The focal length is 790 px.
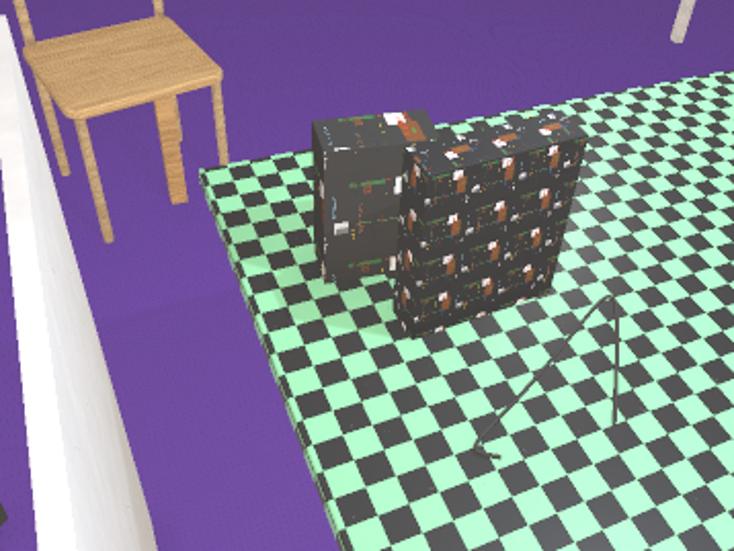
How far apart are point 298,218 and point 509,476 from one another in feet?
1.584

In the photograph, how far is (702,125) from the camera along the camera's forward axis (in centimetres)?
134.4

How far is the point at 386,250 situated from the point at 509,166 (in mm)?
242

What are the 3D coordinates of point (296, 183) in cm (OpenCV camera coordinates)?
(-10.4, -13.9, 119.2)

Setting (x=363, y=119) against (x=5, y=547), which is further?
(x=5, y=547)

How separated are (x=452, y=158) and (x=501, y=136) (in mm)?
74

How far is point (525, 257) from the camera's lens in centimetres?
96.2

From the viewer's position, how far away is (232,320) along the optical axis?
2216mm

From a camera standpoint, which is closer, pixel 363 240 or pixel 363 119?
pixel 363 119

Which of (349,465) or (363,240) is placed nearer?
(349,465)

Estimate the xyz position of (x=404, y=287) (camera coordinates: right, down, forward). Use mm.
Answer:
(46, 14, 946)

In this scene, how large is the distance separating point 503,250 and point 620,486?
29.2cm

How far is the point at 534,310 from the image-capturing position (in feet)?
3.331

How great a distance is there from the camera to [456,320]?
0.987 meters

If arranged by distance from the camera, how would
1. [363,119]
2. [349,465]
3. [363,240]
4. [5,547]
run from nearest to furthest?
1. [349,465]
2. [363,119]
3. [363,240]
4. [5,547]

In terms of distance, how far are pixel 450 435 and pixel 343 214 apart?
290 mm

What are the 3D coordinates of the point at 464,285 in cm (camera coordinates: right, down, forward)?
(11.8, 1.2, 94.7)

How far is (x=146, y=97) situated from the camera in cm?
218.0

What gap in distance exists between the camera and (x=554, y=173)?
0.879 meters

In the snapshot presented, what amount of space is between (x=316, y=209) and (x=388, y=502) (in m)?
0.374

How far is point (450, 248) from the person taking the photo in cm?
88.9

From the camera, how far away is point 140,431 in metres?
1.962

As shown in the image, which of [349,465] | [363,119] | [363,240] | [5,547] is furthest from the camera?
[5,547]
